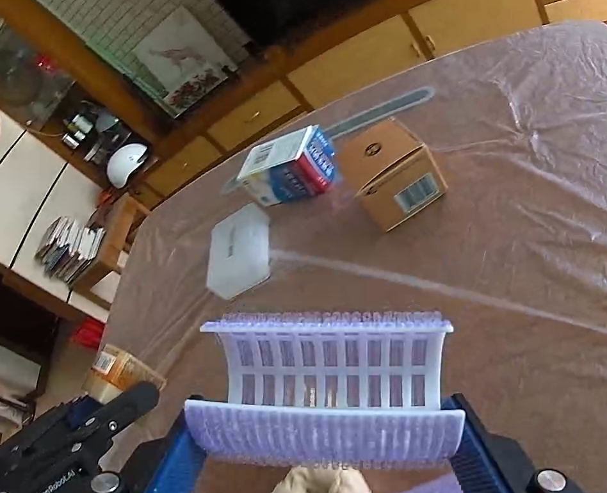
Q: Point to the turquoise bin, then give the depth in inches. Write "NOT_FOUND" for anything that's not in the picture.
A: NOT_FOUND
Q: What distance separates the surface at (24, 179) from the camera? Measure in inches.
A: 72.0
Q: I need the actual distance from the lilac ribbed plastic clip at (330, 388) to the surface at (352, 159), not the on-screen one. Measure in inches. Write "NOT_FOUND" for anything that's not in the picture.
A: 7.4
